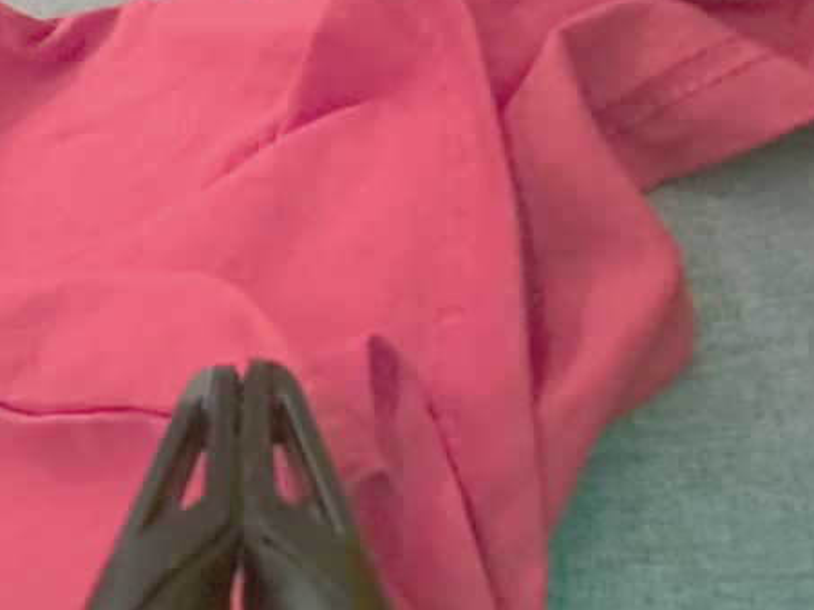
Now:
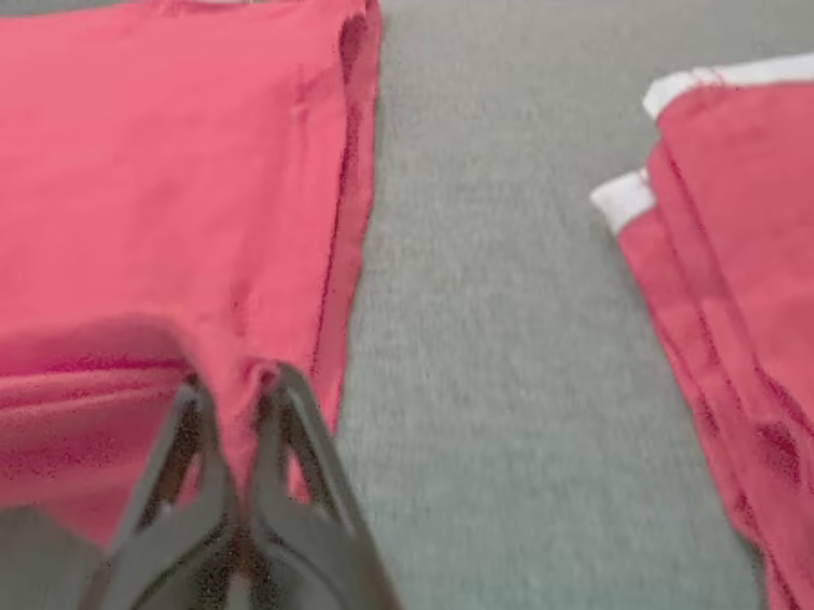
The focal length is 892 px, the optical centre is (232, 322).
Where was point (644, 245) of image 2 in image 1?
out of view
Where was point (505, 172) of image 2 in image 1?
out of view
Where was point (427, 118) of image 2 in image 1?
out of view
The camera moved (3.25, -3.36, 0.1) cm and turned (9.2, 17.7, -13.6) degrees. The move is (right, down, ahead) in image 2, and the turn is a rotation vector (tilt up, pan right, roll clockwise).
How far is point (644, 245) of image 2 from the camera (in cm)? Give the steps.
In image 1: out of view, so can't triangulate
Depth by eye ≈ 19.7 cm
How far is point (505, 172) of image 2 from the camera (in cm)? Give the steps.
In image 1: out of view, so can't triangulate
Depth by eye ≈ 23.9 cm
